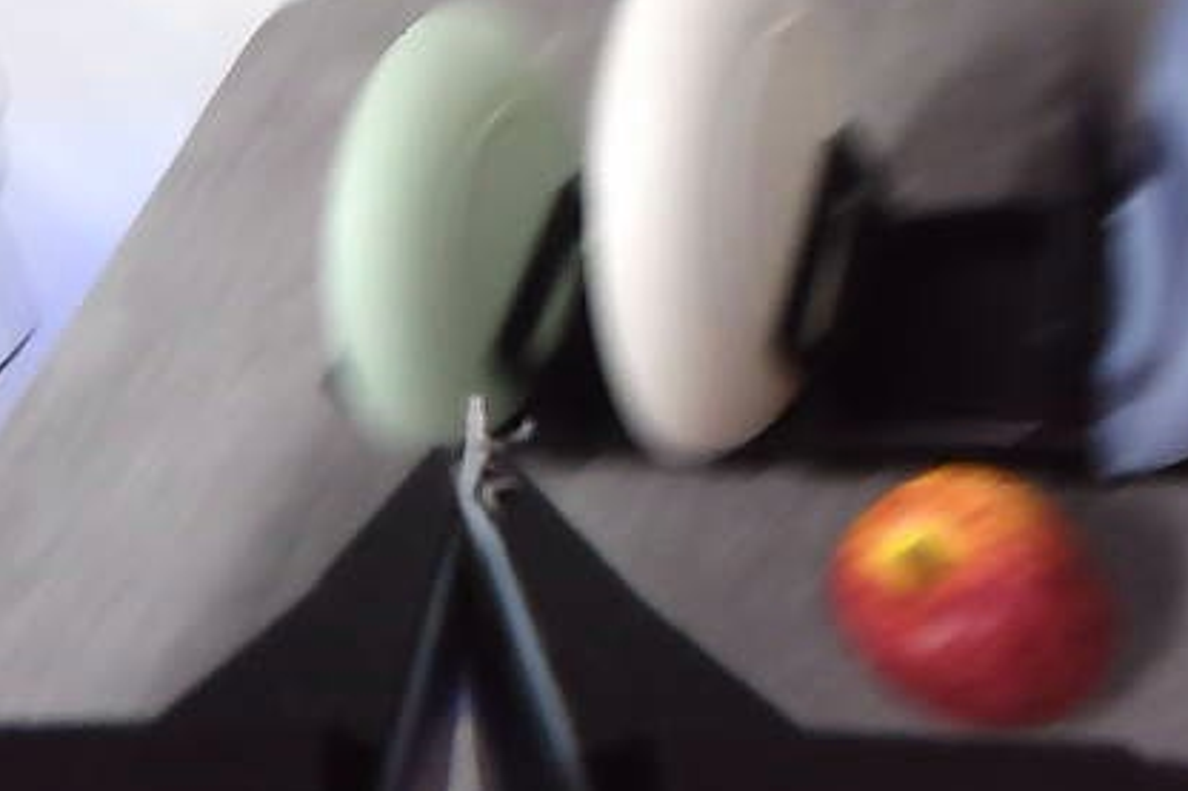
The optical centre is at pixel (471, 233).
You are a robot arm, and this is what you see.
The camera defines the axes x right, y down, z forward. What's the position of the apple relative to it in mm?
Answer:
(137, 98, 358)
